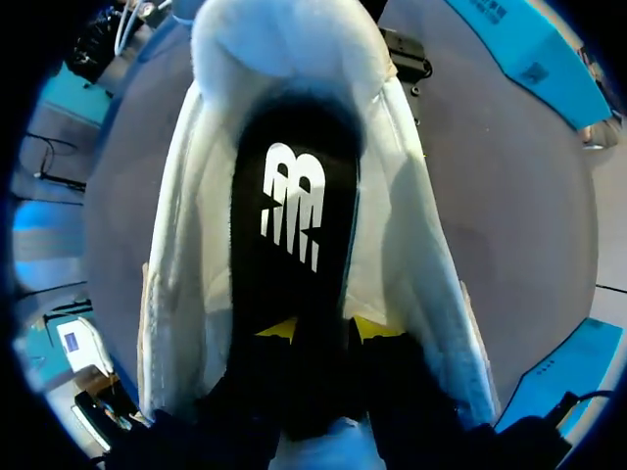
[INFO] the surface at 421,101 → the surface at 472,181 length (inches): 3.1
[INFO] depth at the surface at 460,255 (inches): 5.3
[INFO] sensor-to-surface at 421,101 distance (inches): 5.2
[INFO] the surface at 463,165–the surface at 151,211 distance (inches): 10.8
[INFO] true distance the surface at 499,205 to the surface at 465,273 (inches): 2.8
[INFO] depth of the surface at 465,273 (inches): 5.3
